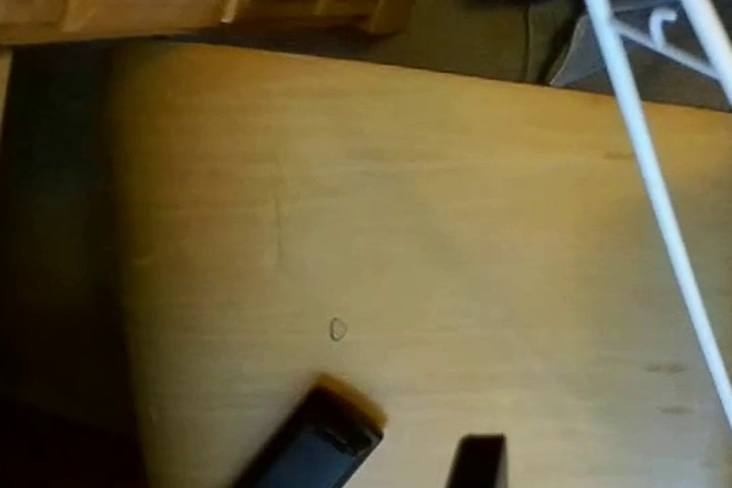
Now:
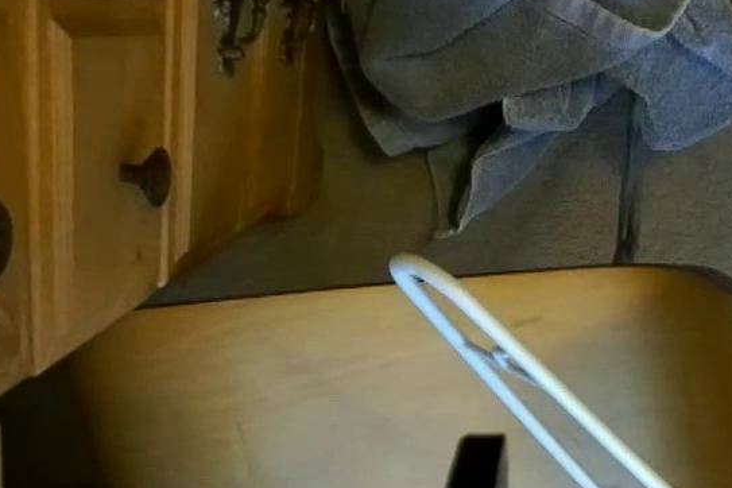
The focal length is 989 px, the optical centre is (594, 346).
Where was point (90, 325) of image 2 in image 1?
[141, 11]
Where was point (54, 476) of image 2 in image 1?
[66, 277]
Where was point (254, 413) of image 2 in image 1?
[297, 193]
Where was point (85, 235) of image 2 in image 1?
out of view
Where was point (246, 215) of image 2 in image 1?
out of view
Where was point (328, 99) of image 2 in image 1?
out of view
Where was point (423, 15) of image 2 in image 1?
out of view
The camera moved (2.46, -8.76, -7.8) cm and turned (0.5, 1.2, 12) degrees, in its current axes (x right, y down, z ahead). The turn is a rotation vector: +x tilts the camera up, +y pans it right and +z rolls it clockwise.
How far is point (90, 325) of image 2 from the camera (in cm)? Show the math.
Match in image 1: (141, 11)
Lens distortion: small
With the camera's turn undone = (141, 11) rotated by (-0.5, -1.2, -12) degrees = (57, 121)
Disparity in y = 121 - 325 = -204 px
Pixels from centre = 121 - 346 = -225 px
Depth = (focal length * move down - pixels from centre * move ahead) / disparity = (989 * (-8.76) - (-225) * (-7.8)) / (-204) = (-8663.64 - 1755) / (-204) = -10418.64 / (-204) = 51.1 cm
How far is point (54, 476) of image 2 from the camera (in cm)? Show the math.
Match in image 1: (66, 277)
Lens distortion: small
With the camera's turn undone = (66, 277) rotated by (-0.5, -1.2, -12) degrees = (37, 400)
Disparity in y = 400 - 476 = -76 px
Pixels from centre = 400 - 346 = 54 px
Depth = (focal length * move down - pixels from centre * move ahead) / disparity = (989 * (-8.76) - 54 * (-7.8)) / (-76) = (-8663.64 - (-421.2)) / (-76) = -8242.44 / (-76) = 108.5 cm
